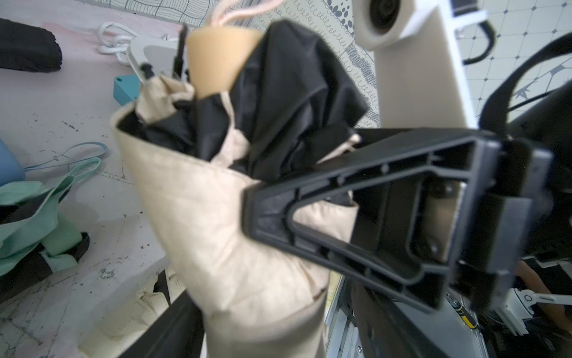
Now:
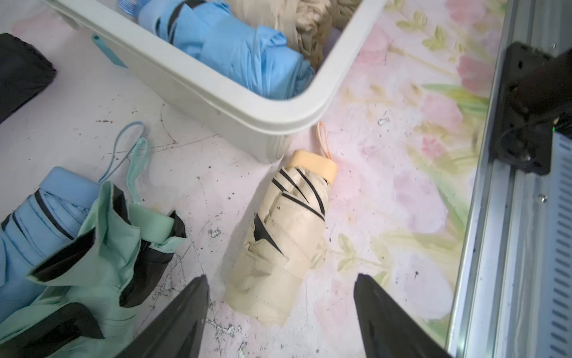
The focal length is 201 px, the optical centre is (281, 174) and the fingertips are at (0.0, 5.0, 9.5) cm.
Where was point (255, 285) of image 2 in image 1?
[131, 333]
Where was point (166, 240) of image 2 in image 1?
[59, 255]
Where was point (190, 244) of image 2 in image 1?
[72, 274]
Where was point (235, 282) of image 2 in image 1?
[106, 328]
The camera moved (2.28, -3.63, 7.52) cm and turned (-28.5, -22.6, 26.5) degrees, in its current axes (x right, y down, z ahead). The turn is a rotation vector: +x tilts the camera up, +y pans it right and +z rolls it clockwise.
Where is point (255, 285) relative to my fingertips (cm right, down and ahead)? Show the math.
In image 1: (131, 333)
Lens distortion: small
Without the rotation = (131, 333) rotated by (28.5, 22.6, -26.5) degrees = (286, 219)
Disparity in y = 219 − 285 = -66 px
Pixels from centre = 219 − 174 = 45 px
Depth = (focal length × move down − pixels from centre × move ahead) ÷ disparity = (201 × (-3.63) − 45 × 7.52) ÷ (-66) = (-729.63 − 338.4) ÷ (-66) = -1068.03 ÷ (-66) = 16.2 cm
Right of the camera ≈ -2.1 cm
Down from the camera ≈ 8.4 cm
From the fingertips = (right, down, depth) − fingertips = (-2.1, 8.4, 16.2) − (0.0, 5.0, 9.5) = (-2.1, 3.4, 6.7) cm
Between the fingers? no
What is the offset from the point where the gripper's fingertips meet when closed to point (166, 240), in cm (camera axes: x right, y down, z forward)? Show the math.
In image 1: (59, 255)
Lens distortion: small
Without the rotation = (59, 255) rotated by (28.5, 22.6, -26.5) degrees = (218, 193)
Disparity in x = 218 − 166 = 52 px
Pixels from centre = 218 − 281 = -63 px
Depth = (focal length × move right − pixels from centre × move ahead) ÷ disparity = (201 × 2.28 − (-63) × 7.52) ÷ 52 = (458.28 − (-473.76)) ÷ 52 = 932.04 ÷ 52 = 17.9 cm
Right of the camera ≈ -10.3 cm
Down from the camera ≈ 5.5 cm
From the fingertips = (right, down, depth) − fingertips = (-10.3, 5.5, 17.9) − (0.0, 5.0, 9.5) = (-10.3, 0.5, 8.4) cm
Between the fingers? no
